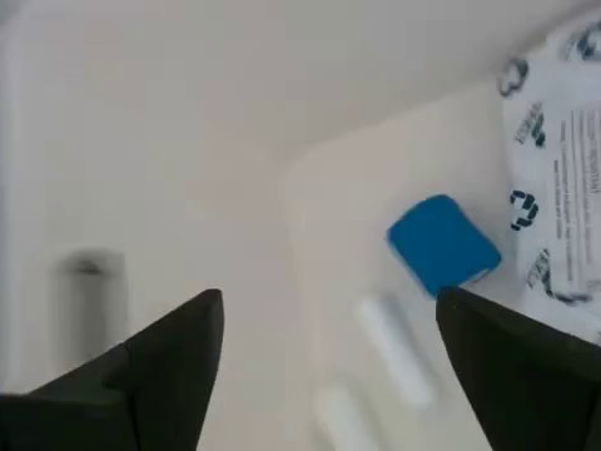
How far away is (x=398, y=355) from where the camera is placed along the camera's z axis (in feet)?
0.915

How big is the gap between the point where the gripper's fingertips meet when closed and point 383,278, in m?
0.188

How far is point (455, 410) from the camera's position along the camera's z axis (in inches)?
10.24

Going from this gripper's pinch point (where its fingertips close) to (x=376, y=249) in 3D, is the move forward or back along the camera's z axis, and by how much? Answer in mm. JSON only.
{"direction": "forward", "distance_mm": 183}

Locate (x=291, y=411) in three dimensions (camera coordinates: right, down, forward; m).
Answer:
(-0.007, 0.139, 0.300)

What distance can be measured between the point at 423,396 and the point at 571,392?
228 millimetres

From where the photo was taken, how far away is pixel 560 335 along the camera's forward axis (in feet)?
0.249

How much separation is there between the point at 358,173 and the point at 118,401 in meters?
0.264

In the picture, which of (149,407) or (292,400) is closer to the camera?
(149,407)

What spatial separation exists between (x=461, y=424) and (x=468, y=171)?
0.162 metres

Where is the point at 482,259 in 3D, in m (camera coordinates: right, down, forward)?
(0.105, 0.020, 0.236)

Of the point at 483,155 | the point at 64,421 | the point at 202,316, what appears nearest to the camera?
the point at 64,421

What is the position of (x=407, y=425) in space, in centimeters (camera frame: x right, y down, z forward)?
(7.2, 13.4, 27.2)

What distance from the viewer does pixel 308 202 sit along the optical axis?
31.6 centimetres

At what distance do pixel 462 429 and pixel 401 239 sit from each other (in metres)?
0.127

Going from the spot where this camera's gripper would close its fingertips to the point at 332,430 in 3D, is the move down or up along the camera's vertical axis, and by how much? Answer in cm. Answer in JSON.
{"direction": "down", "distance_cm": 13.0}

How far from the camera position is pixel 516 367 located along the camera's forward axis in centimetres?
7.5

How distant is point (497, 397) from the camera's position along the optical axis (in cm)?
8.1

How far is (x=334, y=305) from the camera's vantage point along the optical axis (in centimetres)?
30.4

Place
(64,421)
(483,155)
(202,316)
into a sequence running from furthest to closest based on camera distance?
1. (483,155)
2. (202,316)
3. (64,421)

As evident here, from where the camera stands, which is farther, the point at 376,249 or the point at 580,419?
the point at 376,249

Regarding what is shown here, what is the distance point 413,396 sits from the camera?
0.272m

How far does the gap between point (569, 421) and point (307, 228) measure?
0.844 ft

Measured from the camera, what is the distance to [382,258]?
0.291 meters

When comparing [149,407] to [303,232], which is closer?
[149,407]

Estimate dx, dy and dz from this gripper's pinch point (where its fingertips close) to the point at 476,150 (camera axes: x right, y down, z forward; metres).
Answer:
(0.107, -0.068, 0.157)
